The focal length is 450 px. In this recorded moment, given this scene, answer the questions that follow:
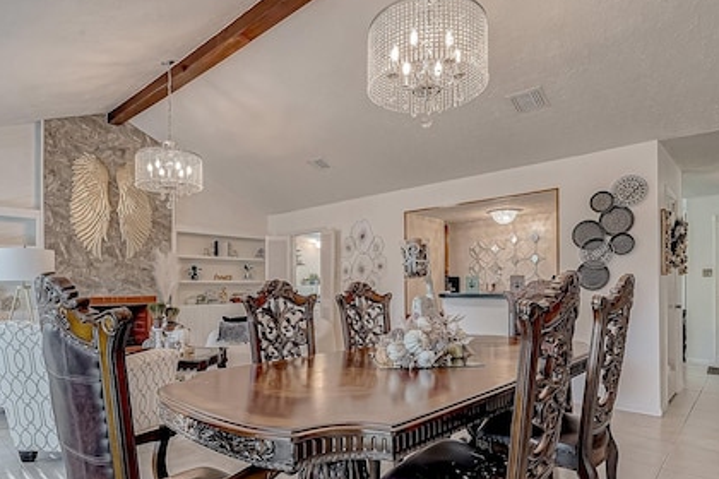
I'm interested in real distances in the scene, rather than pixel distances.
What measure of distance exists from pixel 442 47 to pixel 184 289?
585 cm

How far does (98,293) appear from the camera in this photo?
5.88 meters

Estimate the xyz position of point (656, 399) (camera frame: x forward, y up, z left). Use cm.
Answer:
(398, -144, -265)

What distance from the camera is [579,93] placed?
154 inches

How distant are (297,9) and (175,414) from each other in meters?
3.30

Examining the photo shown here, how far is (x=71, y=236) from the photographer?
18.7 feet

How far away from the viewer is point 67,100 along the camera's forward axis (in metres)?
5.05

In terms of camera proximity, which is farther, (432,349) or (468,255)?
(468,255)

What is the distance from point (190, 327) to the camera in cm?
667

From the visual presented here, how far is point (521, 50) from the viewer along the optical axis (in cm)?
366

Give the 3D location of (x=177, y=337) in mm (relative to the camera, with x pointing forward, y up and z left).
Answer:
(4144, -945, 1732)

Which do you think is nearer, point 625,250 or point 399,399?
point 399,399

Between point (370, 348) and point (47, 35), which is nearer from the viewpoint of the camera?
point (370, 348)

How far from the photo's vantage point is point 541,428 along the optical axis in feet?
4.77

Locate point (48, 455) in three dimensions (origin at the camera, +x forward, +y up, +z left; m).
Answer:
(2.98, -1.54, 2.20)

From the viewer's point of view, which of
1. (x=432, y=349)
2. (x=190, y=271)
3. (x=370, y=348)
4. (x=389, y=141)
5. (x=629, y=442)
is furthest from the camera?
(x=190, y=271)

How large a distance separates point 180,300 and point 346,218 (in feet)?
9.51

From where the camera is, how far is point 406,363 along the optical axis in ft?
6.36

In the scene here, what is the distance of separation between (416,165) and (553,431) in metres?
4.35

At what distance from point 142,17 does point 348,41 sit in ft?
5.24

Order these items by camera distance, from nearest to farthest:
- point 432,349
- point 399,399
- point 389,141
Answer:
point 399,399, point 432,349, point 389,141

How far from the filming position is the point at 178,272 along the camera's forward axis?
689 cm

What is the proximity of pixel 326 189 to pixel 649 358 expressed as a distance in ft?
14.5
